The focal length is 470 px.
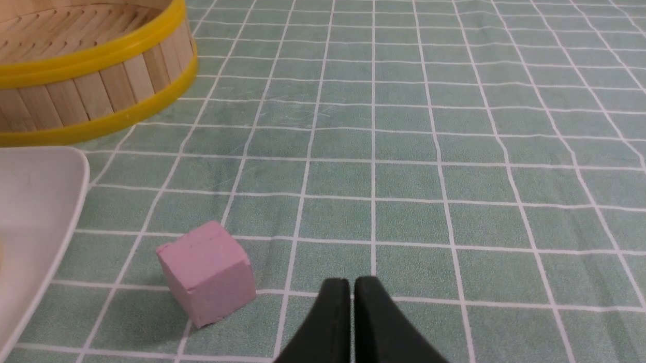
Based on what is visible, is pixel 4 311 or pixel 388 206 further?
pixel 388 206

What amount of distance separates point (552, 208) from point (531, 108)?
12.9 centimetres

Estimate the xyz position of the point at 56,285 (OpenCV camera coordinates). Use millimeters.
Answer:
(-156, 61, 277)

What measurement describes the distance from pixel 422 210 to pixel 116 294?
197mm

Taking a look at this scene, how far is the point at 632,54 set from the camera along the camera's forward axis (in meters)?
0.483

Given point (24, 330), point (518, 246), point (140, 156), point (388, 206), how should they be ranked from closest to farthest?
point (24, 330) → point (518, 246) → point (388, 206) → point (140, 156)

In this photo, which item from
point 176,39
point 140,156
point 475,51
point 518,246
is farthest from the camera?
point 475,51

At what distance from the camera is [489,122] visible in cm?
39.6

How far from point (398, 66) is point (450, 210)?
0.683 ft

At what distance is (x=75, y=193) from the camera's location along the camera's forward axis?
0.306 meters

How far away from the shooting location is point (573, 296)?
10.34 inches

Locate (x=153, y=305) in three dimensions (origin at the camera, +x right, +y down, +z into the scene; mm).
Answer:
(-95, 70, 264)

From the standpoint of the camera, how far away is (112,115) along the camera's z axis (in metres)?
0.384

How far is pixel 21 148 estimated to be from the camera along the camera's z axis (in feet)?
1.088

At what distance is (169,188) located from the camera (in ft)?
1.115

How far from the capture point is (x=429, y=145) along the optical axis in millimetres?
374

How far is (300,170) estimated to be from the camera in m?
0.353

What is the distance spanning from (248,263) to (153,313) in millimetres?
64

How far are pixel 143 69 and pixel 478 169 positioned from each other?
0.277 m

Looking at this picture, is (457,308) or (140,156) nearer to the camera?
(457,308)

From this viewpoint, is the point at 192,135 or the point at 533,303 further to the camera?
the point at 192,135

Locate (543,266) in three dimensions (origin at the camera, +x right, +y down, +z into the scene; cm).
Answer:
(13.2, 5.1, 27.9)

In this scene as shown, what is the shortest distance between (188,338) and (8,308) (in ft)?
0.332
